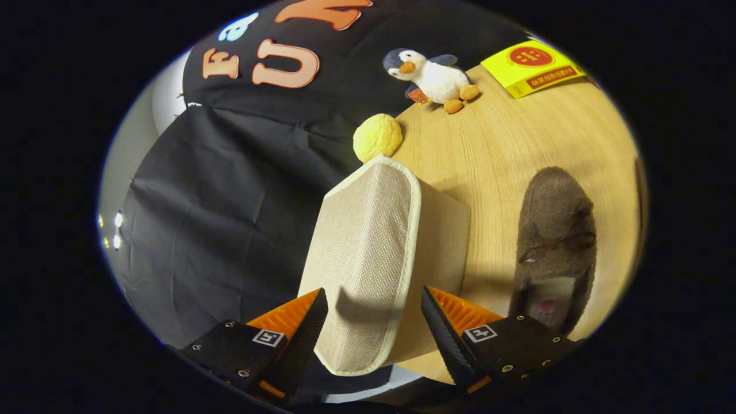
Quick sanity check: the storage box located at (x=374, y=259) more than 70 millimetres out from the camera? yes
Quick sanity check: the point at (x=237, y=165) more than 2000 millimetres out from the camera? no
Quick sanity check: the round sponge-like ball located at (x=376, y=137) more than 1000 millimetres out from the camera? no
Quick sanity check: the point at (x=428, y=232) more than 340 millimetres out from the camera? no
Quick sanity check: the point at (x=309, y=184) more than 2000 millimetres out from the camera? no
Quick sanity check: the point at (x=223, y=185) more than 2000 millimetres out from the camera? no
